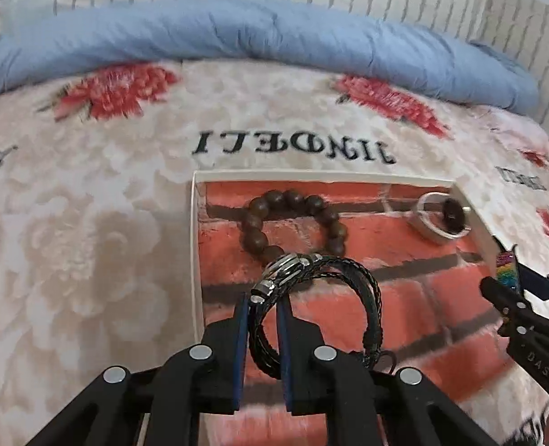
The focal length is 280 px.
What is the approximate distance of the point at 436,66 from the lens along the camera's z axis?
0.590 m

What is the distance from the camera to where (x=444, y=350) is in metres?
0.191

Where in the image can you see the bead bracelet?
(291, 226)

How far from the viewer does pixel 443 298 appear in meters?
0.226

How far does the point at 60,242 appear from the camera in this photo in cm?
19.7

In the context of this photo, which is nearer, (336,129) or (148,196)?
(148,196)

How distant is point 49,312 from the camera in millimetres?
155

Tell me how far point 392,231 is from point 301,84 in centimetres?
37.2

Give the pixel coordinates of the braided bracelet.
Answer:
(325, 301)

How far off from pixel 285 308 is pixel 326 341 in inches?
3.95

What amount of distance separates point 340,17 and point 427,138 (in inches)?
17.22

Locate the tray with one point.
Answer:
[194, 260]

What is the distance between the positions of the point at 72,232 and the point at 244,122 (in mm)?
260

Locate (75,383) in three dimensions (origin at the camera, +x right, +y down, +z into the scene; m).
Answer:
(-0.134, 0.108, 0.129)

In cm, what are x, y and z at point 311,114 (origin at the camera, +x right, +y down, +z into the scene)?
(5.9, -16.8, 40.9)

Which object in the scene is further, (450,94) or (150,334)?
(450,94)

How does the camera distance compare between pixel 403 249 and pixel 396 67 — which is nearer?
pixel 403 249

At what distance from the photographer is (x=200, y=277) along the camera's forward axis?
0.202 metres

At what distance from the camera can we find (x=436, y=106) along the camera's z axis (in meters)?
0.614

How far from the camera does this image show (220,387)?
6.2 cm
